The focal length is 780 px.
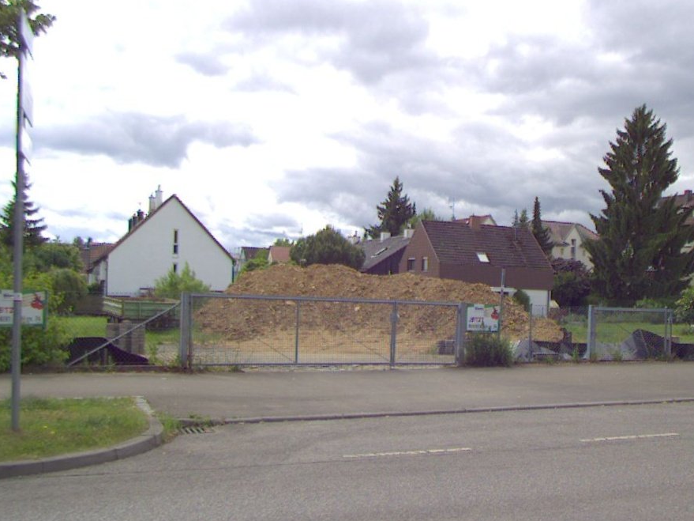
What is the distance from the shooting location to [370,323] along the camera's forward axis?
28448mm

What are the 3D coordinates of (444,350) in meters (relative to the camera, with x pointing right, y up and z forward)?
(2.53, -2.23, 19.69)

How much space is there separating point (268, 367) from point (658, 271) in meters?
62.9

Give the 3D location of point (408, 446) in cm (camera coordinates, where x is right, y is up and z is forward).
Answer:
(67, -190, 815)

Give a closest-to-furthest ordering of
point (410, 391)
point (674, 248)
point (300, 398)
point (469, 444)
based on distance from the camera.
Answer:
point (469, 444), point (300, 398), point (410, 391), point (674, 248)

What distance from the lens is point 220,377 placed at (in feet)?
42.4

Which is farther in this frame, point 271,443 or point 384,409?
point 384,409

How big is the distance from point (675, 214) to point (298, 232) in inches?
1444

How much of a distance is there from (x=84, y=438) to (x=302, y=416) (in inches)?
118

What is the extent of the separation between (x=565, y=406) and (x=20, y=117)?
7886 millimetres

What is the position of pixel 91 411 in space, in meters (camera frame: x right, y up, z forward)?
(-2.89, -1.66, 9.03)

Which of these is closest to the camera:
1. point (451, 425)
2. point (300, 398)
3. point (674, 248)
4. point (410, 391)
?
point (451, 425)

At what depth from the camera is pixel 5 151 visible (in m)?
8.07

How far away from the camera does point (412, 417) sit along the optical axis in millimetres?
10087

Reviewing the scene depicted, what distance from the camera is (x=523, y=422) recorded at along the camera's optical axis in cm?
979

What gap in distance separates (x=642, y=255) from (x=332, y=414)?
64969 mm

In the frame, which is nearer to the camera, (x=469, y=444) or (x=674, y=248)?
(x=469, y=444)

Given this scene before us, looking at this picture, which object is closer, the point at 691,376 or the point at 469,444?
the point at 469,444

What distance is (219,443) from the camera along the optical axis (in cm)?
835

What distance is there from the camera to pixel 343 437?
868 centimetres

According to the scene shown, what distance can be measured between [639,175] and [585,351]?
58.1 m

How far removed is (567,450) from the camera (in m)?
8.00

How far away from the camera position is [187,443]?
326 inches
